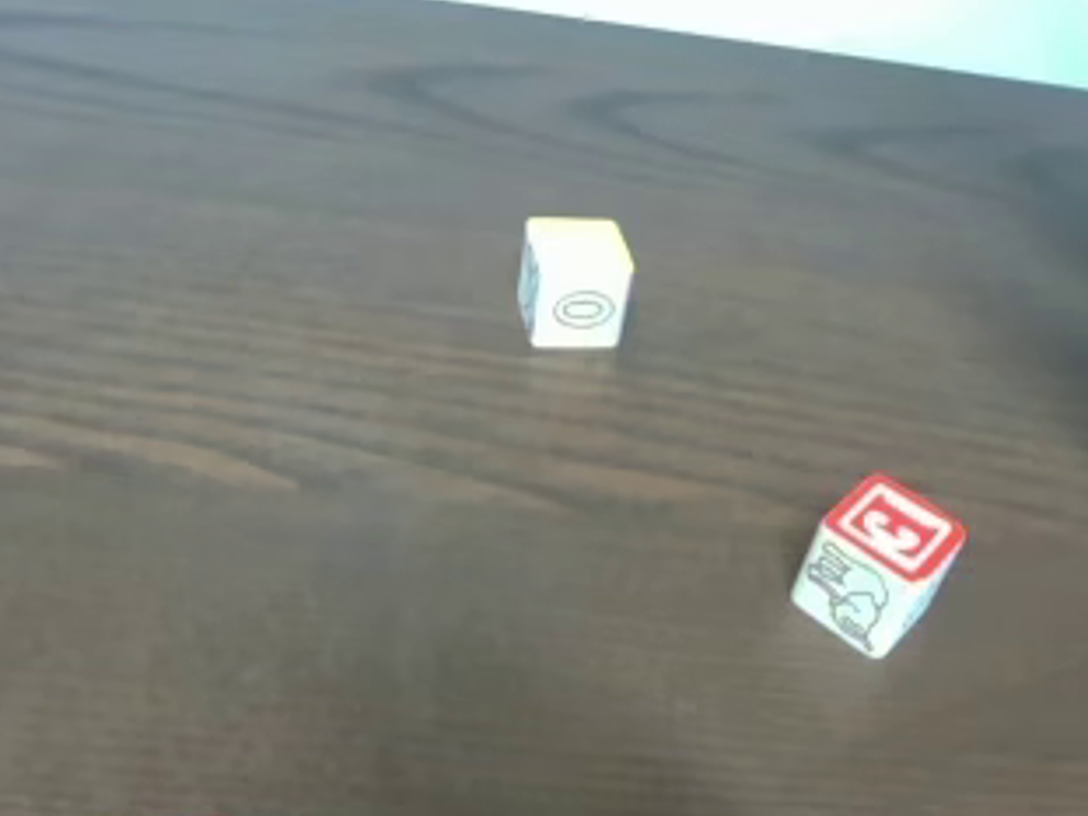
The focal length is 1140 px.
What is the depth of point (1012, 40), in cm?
59.3
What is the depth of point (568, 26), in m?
0.56
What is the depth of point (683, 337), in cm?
39.0
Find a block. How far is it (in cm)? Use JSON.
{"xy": [883, 551], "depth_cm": 28.6}
